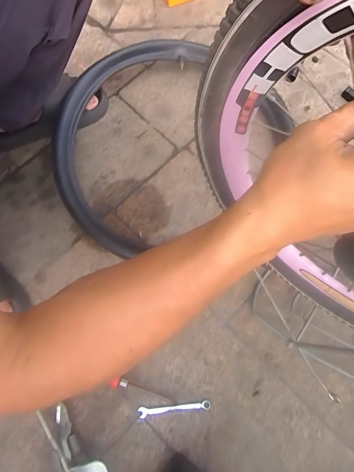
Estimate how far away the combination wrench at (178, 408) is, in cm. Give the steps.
Edge pixels: (138, 413), (211, 406)
True size parallel to the image plane: about 11.7 cm
Size in the image = sqrt((211 - 138)^2 + (413 - 406)^2) = 73 px
Focal length: about 310 px
Depth = focal length * true size / size in the image = 310 * 11.7 / 73 = 49.7 cm
